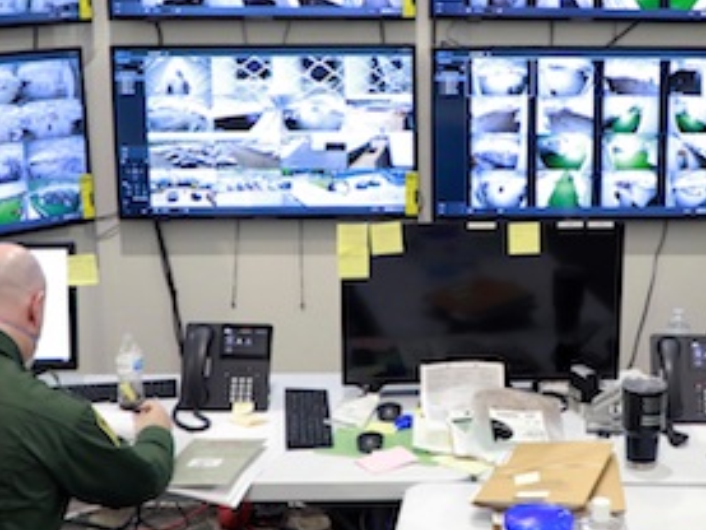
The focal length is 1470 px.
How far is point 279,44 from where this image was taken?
4.95 metres

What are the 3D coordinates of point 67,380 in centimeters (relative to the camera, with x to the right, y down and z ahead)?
(-82, 33, 428)

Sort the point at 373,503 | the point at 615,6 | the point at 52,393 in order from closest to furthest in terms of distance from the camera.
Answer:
the point at 52,393, the point at 373,503, the point at 615,6

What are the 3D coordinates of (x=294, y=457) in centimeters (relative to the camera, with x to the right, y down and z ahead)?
(-14, 47, 360)

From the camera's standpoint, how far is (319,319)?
525cm

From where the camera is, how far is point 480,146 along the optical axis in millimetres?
4994

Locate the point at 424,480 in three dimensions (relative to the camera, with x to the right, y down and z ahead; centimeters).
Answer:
(17, 51, 344)

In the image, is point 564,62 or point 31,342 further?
point 564,62

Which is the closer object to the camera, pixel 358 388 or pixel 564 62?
pixel 358 388

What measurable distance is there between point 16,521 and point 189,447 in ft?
2.47

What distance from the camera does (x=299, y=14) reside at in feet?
16.0

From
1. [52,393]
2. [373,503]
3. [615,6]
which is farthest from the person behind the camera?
[615,6]

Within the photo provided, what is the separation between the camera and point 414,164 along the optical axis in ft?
16.5

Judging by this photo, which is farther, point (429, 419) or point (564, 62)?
point (564, 62)

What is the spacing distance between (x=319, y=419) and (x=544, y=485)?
2.72ft

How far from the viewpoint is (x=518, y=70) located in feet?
16.1

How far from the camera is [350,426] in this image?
3.80 meters

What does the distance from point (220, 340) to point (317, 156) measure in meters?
1.15

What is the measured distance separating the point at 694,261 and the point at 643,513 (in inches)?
87.0

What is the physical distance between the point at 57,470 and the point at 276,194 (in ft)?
7.19

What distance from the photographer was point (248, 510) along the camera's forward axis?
4.72 m

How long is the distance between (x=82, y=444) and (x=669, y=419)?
1.57 meters

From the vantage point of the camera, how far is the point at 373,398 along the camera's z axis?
13.0 ft
